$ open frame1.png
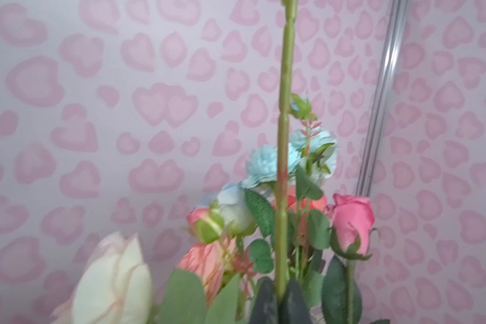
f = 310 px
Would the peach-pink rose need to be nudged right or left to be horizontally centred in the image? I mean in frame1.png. left
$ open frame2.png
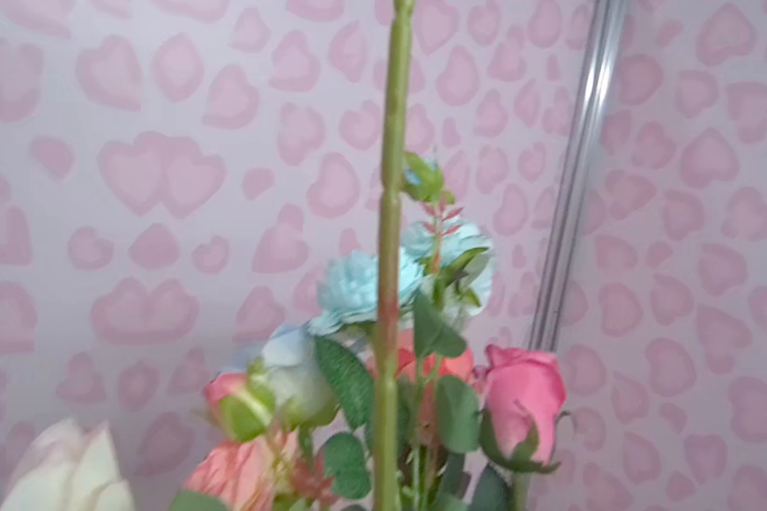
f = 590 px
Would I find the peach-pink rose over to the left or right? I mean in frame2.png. right
